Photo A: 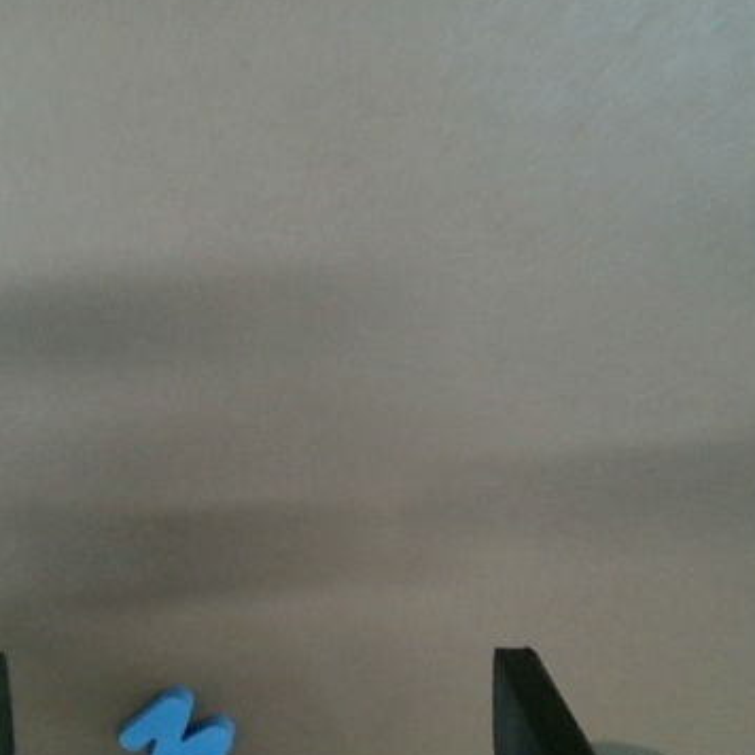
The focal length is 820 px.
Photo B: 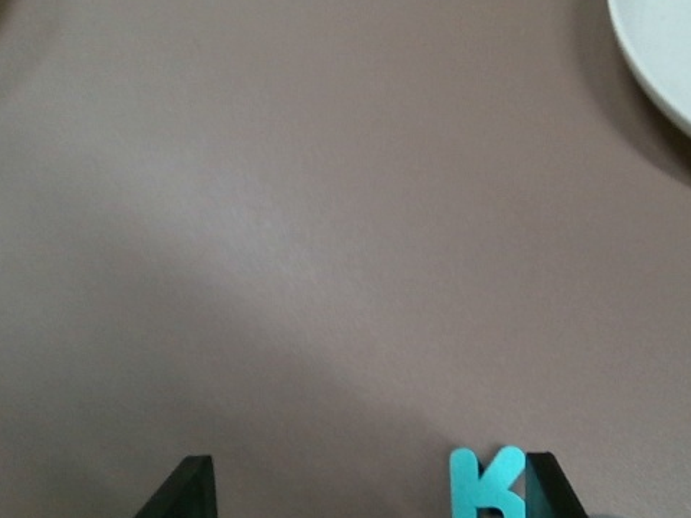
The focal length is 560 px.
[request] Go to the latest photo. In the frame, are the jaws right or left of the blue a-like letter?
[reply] left
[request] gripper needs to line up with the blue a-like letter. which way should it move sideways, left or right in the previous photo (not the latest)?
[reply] left
